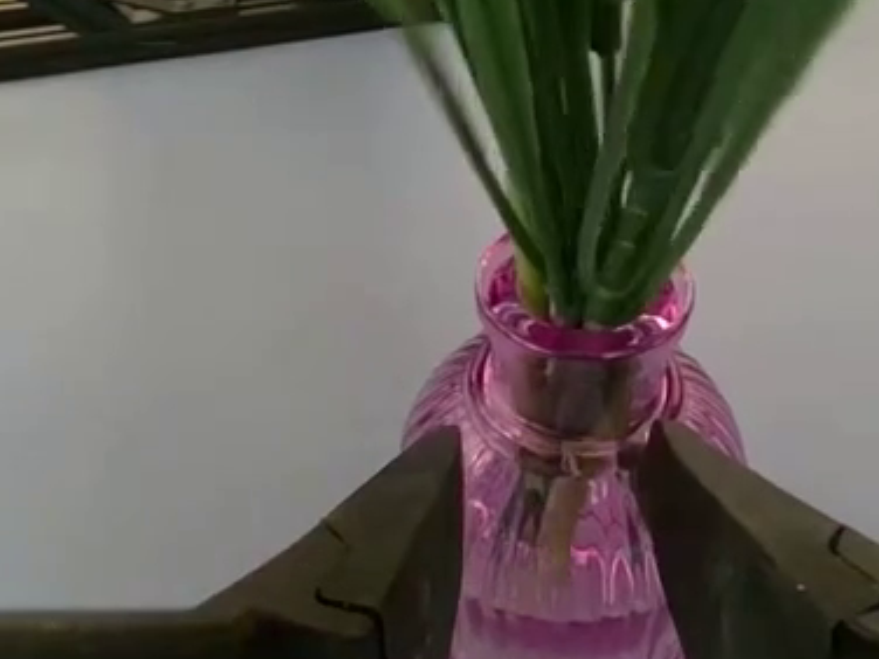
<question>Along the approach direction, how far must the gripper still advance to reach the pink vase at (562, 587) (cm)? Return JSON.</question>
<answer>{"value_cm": 0.5}</answer>
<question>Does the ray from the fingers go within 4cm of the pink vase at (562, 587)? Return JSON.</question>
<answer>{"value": true}</answer>
